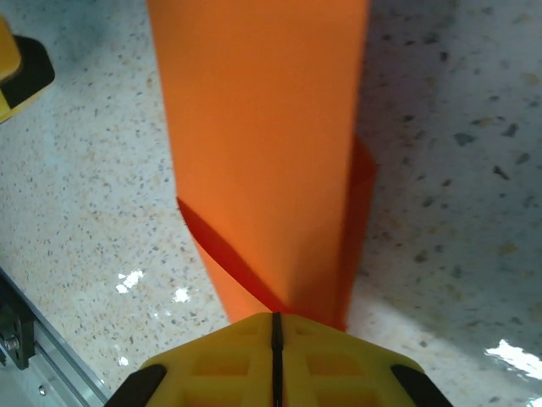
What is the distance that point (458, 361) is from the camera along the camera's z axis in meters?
0.096

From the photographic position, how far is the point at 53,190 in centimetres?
21.6

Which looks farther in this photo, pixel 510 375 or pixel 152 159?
pixel 152 159

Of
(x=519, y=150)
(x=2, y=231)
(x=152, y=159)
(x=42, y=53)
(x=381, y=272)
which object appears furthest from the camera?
(x=2, y=231)

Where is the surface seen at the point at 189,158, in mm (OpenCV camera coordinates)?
(-34, -20, 135)

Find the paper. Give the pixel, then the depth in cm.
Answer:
(262, 144), 10.5 cm

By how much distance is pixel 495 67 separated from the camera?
0.253 feet

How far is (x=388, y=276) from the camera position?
0.336ft

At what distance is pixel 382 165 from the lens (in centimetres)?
9.6

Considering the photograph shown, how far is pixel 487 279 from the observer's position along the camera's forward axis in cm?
8.7

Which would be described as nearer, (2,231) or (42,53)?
(42,53)

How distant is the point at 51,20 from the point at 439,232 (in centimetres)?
21.6

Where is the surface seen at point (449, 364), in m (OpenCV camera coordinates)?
(0.052, 0.047, 0.097)

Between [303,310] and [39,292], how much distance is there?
0.845 feet

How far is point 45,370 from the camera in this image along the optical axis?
293mm

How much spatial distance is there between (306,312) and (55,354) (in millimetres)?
271

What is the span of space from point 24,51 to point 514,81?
15.9 centimetres

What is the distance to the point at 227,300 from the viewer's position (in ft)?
0.454
